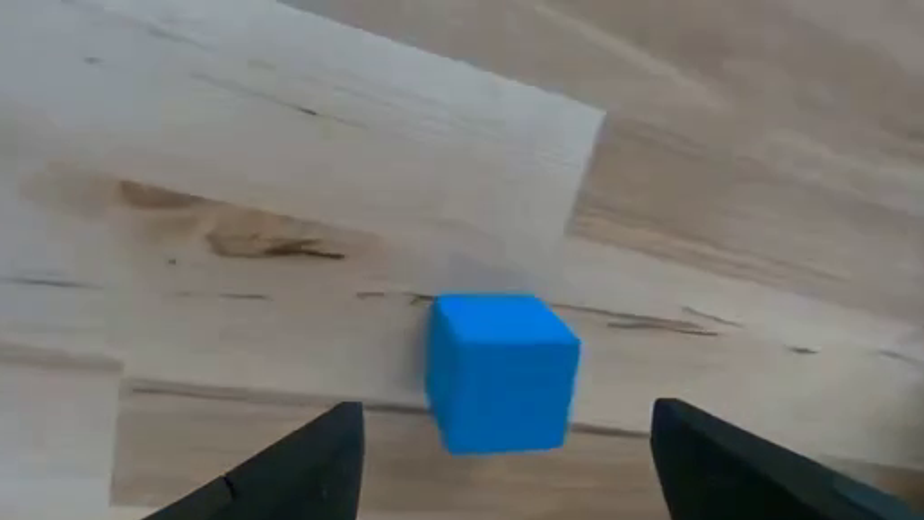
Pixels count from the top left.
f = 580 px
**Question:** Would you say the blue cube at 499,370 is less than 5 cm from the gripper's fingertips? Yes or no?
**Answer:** yes

